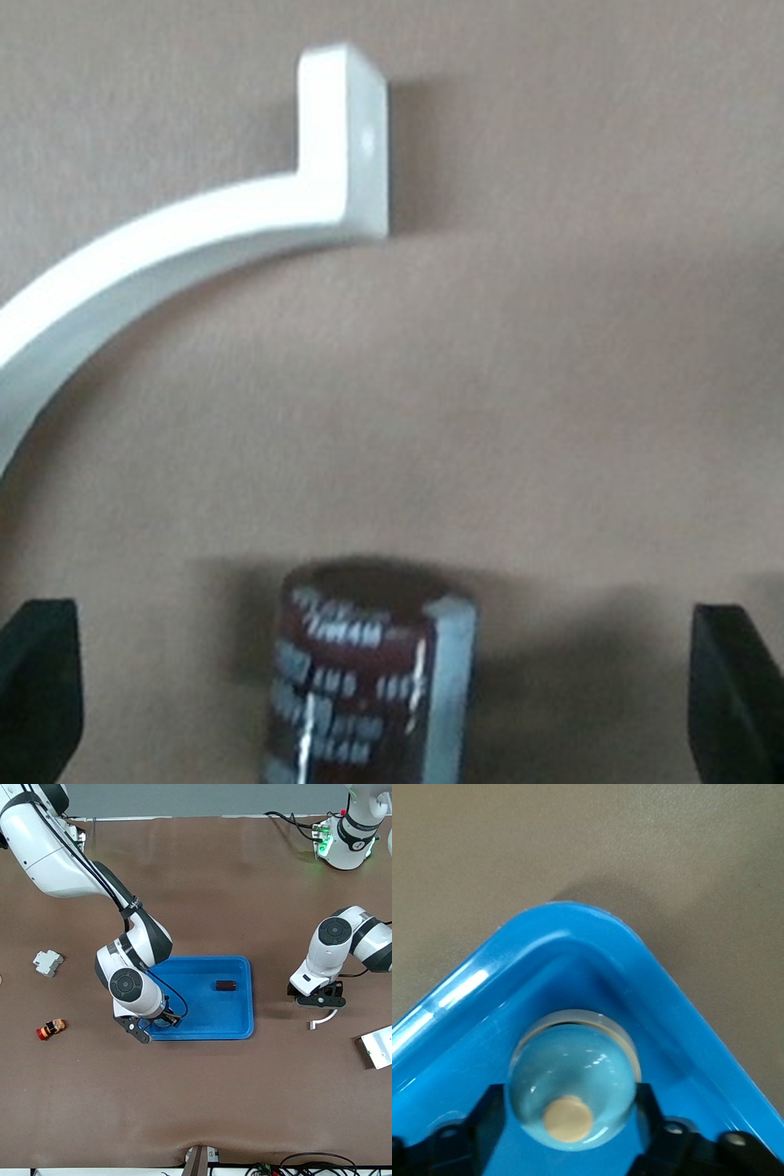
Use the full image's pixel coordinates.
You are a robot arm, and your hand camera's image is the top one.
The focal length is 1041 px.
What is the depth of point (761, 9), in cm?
16.1
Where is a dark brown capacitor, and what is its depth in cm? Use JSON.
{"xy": [362, 726], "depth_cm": 14.1}
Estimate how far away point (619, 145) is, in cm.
16.4
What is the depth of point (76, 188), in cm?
17.6
